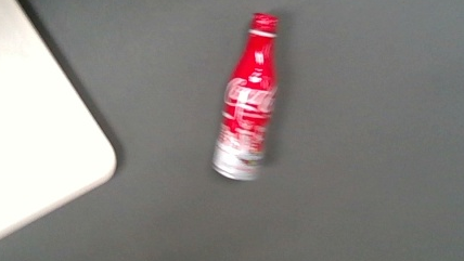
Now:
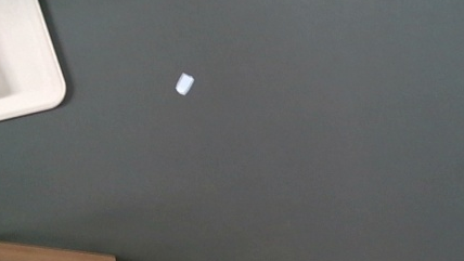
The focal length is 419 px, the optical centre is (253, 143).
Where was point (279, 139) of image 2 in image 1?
[389, 147]
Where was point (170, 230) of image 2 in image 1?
out of view
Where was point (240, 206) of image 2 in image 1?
[356, 239]
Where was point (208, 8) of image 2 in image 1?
[260, 6]
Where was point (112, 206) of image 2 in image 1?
out of view
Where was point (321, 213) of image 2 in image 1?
[462, 226]
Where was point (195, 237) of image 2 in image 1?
out of view
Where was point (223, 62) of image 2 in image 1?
[296, 69]
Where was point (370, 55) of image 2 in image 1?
out of view
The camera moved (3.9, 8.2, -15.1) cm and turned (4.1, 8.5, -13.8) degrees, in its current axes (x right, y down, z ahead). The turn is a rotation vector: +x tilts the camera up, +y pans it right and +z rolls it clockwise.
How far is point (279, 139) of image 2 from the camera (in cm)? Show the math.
Match in image 1: (389, 147)
Lens distortion: small
Without the rotation = (389, 147) rotated by (-4.1, -8.5, 13.8) degrees = (316, 200)
Disparity in y = 200 - 139 = 61 px
Pixels from centre = 200 - 143 = 57 px
Depth = (focal length * move down - pixels from centre * move ahead) / disparity = (419 * 8.2 - 57 * (-15.1)) / 61 = (3435.8 - (-860.7)) / 61 = 4296.5 / 61 = 70.4 cm
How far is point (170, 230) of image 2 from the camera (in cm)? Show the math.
Match in image 1: out of view, so can't triangulate
Depth: about 71.0 cm
